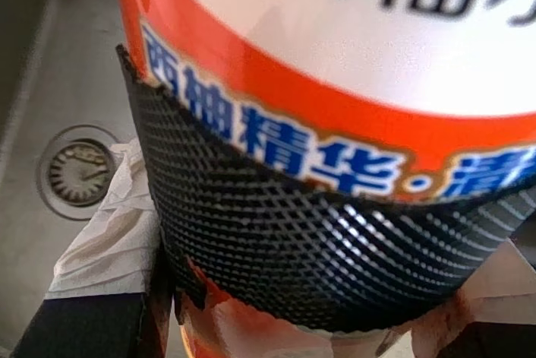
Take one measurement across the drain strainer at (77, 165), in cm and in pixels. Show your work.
True span ≈ 11.5 cm
Endpoints: (57, 213), (93, 127)
Span in the image = √((93 - 57)² + (213 - 127)²) = 93 px
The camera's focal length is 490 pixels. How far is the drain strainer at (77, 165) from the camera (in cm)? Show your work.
Distance from the camera = focal length × true span / span in the image = 490 × 11.5 / 93 = 60.6 cm
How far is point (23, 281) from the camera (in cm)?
59.9
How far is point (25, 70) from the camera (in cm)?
62.0
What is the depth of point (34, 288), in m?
0.60
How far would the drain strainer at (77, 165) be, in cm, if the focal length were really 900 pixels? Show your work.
Distance from the camera = focal length × true span / span in the image = 900 × 11.5 / 93 = 111.3 cm
